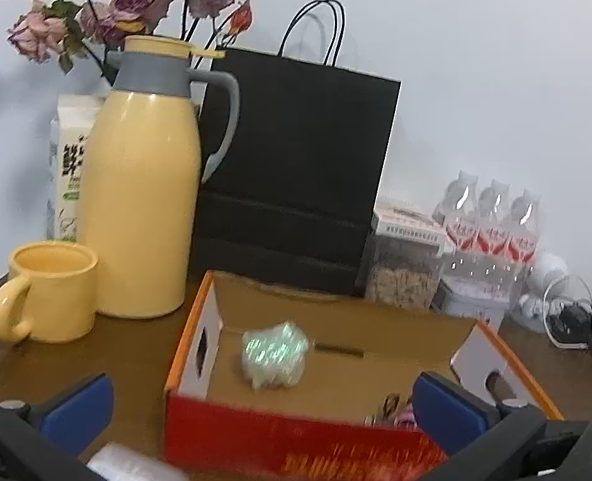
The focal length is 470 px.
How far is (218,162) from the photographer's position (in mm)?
513

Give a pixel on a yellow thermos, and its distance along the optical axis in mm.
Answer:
(142, 211), 479 mm

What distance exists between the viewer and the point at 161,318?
1.720 ft

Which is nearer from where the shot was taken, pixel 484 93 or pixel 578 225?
pixel 484 93

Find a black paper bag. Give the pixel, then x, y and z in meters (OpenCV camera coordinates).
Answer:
[299, 179], at (0.005, -0.081, 0.628)

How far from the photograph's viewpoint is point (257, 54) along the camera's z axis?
59.2 cm

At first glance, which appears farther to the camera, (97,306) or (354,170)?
(354,170)

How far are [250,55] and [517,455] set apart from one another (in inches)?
23.59

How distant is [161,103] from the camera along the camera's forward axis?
0.470m

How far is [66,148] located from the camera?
530 millimetres

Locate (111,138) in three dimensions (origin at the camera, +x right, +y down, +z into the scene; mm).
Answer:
(-191, -109, 457)

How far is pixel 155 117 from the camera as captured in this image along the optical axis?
0.467 meters

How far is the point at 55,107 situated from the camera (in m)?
0.687

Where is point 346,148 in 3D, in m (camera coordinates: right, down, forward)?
(0.068, -0.122, 0.614)

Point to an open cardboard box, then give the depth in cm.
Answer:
(299, 444), 30.4 cm

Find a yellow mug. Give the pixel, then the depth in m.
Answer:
[53, 293], 0.407 m

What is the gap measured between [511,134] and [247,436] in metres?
0.660

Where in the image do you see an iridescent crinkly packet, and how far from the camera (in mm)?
(274, 352), 418 mm

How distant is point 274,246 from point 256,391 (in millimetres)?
256

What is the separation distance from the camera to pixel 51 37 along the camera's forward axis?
1.510 ft

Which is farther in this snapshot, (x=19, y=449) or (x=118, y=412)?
(x=118, y=412)

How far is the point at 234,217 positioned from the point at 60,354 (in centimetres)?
30.6
